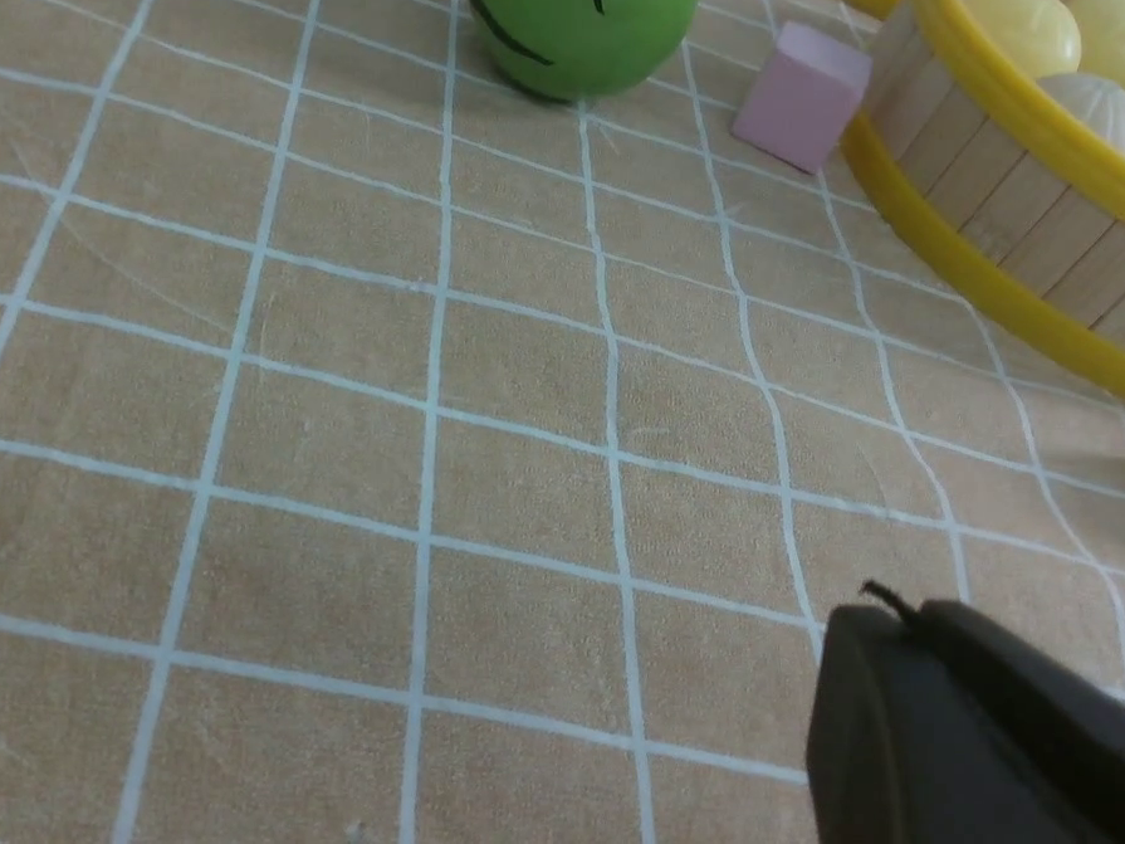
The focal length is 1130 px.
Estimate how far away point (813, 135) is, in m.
0.406
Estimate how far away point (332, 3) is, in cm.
37.7
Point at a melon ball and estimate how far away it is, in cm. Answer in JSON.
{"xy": [1023, 18], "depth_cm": 43.4}
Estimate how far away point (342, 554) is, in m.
0.233
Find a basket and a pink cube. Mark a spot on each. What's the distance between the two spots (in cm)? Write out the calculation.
Basket: at (1085, 254), depth ≈ 36.9 cm
Pink cube: at (806, 93), depth ≈ 39.9 cm
Difference in the image plane ≈ 10.1 cm
Depth difference = 39.9 − 36.9 = 3.0 cm
Distance = √(difference in the image plane² + depth difference²) = √(10.1² + 3.0²) = 10.5 cm
